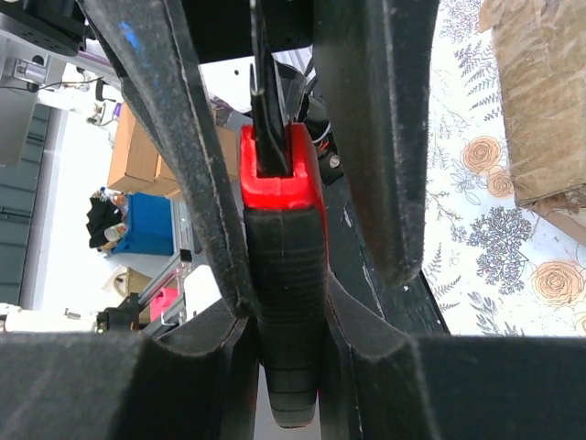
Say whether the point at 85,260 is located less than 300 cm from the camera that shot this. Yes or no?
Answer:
yes
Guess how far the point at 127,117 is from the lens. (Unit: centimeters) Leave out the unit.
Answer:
65.9
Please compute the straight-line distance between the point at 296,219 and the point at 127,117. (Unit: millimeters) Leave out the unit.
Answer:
688
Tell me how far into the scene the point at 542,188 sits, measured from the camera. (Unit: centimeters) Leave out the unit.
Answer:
13.5
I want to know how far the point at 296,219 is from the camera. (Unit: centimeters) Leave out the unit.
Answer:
7.4
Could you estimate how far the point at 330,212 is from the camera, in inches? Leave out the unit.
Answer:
20.7
